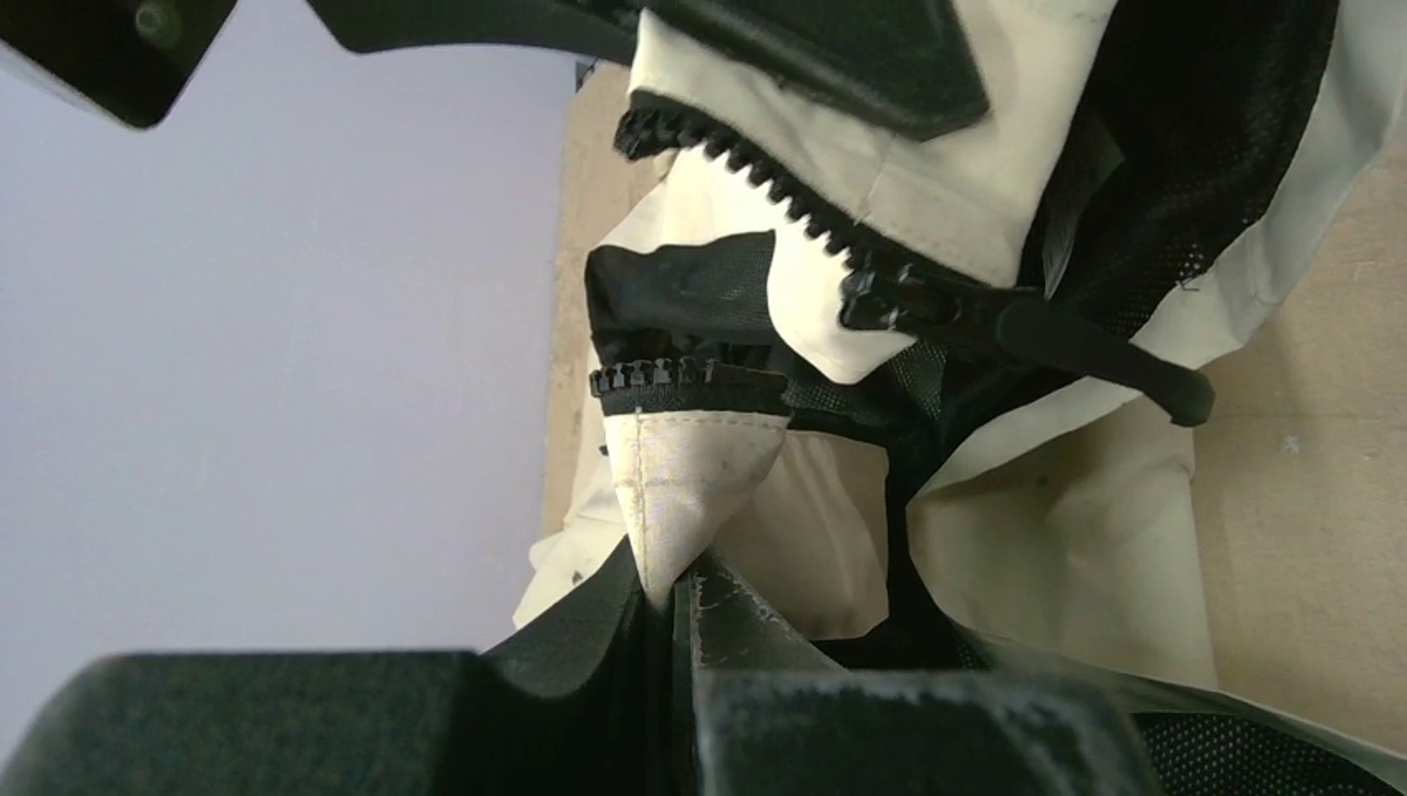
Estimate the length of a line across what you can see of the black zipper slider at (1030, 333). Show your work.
True span ≈ 1.1 cm
Opposite edges: (1021, 365), (1041, 296)
Span in pixels = √((1041 - 1021)² + (365 - 296)²) = 72 px
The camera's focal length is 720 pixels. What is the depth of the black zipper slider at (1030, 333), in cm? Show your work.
Distance from the camera = focal length · true span / span in pixels = 720 · 1.1 / 72 = 11.0 cm
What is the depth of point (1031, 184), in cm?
11.2
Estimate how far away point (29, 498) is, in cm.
49.7
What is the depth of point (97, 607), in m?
0.505
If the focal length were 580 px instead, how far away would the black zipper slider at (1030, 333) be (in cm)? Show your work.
Distance from the camera = focal length · true span / span in pixels = 580 · 1.1 / 72 = 8.9 cm
